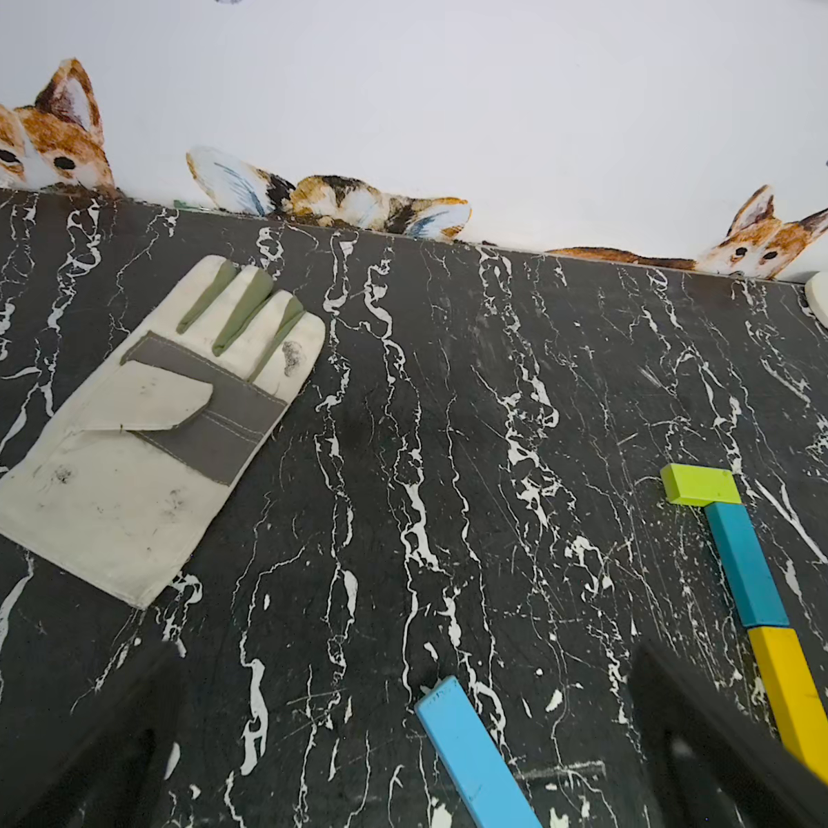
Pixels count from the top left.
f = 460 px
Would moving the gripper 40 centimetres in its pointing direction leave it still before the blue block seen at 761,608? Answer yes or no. no
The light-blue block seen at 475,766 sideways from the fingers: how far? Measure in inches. 1.5 inches to the right, more or less.
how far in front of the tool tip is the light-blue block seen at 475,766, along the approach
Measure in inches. 3.3 inches more.
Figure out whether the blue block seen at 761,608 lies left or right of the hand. Right, judging by the image.
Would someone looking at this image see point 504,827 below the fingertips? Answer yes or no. Yes.
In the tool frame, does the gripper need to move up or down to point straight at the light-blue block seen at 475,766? The gripper should go down.
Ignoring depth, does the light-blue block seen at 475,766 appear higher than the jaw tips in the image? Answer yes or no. No.
